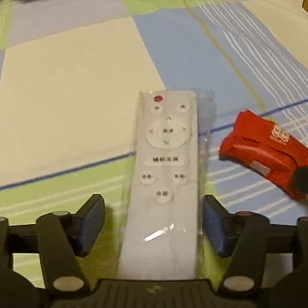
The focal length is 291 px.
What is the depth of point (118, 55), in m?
0.265
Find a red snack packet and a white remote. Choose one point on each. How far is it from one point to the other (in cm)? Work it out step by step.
Red snack packet: pixel (265, 147), depth ≈ 18.0 cm
White remote: pixel (166, 155), depth ≈ 16.9 cm
Difference across the image ≈ 6.6 cm
Depth difference = 18.0 − 16.9 = 1.1 cm
Total distance = √(difference across the image² + depth difference²) = √(6.6² + 1.1²) = 6.7 cm
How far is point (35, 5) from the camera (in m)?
0.335
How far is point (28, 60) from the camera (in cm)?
26.3
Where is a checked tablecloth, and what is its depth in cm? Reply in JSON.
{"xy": [43, 85], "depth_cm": 24.1}
